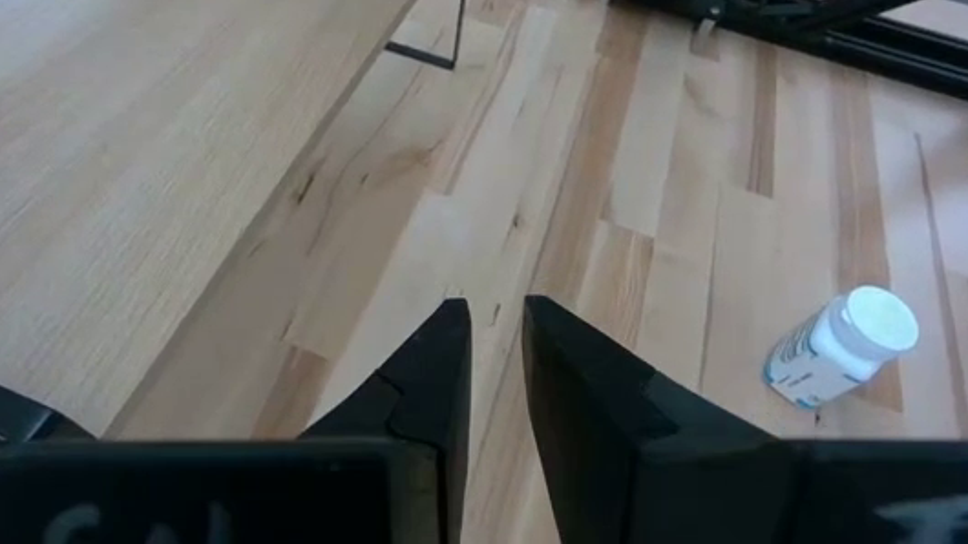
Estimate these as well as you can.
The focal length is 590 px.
> Which way is the stubby translucent white bottle located at (859, 334) from the fingertips, left or right, and how far?
Options: right: 22 centimeters | left: 22 centimeters
right: 22 centimeters
> find the forward offset of the stubby translucent white bottle located at (859, 334) from the fingertips along the gripper's pointing direction
Options: 18 centimeters | 60 centimeters | 33 centimeters
18 centimeters
> Wrist camera view: which way, up or down, to aim the gripper at the stubby translucent white bottle located at (859, 334)?
Options: up | down
down
